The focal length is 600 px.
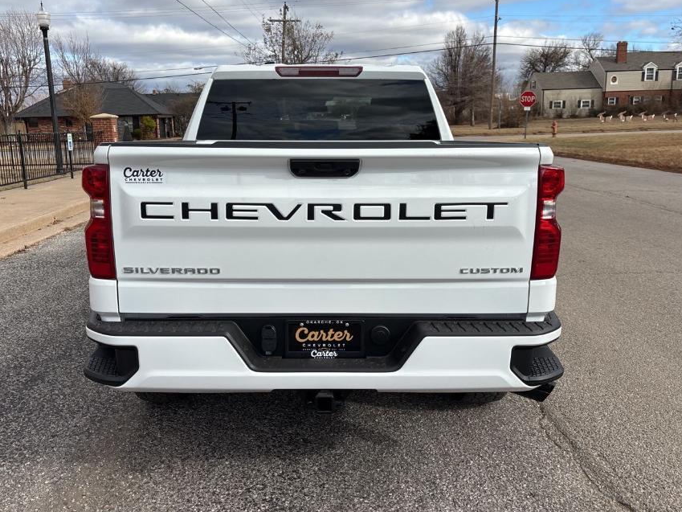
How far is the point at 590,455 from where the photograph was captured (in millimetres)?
3225

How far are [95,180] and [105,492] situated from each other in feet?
4.82

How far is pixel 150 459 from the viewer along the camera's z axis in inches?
124

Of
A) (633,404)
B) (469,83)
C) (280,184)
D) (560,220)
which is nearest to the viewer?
(280,184)

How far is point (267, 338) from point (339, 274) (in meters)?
0.46

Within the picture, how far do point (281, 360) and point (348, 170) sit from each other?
94 centimetres

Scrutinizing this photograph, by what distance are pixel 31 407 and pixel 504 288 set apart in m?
2.91

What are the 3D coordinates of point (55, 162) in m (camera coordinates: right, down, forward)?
(-9.30, -3.03, 19.18)

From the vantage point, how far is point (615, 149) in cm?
2982

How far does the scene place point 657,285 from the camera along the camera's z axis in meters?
6.51

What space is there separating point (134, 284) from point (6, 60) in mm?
52735

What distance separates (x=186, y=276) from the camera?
2.73m

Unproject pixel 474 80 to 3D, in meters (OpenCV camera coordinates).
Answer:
(17.59, -23.16, 79.47)

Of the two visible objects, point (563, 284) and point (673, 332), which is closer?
point (673, 332)

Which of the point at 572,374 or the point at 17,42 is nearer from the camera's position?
the point at 572,374

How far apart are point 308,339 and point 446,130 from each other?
84.9 inches

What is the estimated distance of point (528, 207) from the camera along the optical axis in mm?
2722

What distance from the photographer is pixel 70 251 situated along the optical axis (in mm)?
8269

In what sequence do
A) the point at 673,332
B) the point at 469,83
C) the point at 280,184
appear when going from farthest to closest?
1. the point at 469,83
2. the point at 673,332
3. the point at 280,184

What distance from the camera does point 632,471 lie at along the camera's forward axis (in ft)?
10.1

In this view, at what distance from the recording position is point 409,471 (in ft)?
10.1

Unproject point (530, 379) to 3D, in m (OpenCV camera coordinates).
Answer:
(0.88, 0.57, 2.86)

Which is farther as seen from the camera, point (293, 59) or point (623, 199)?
point (293, 59)
